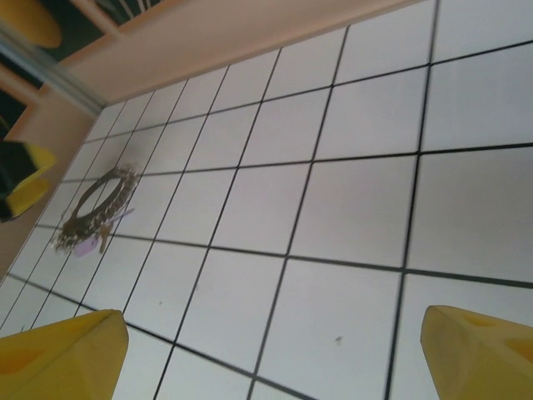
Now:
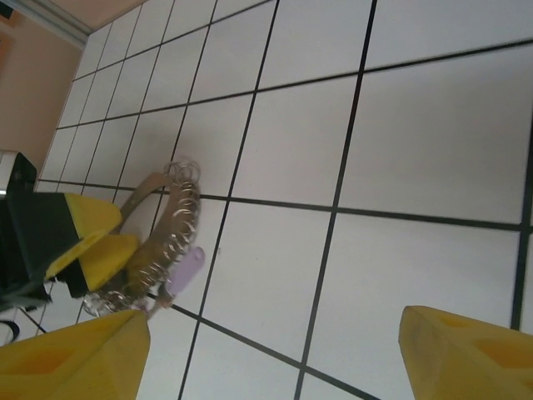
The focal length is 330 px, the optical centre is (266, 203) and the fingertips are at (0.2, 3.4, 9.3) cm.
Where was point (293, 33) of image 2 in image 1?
[269, 129]
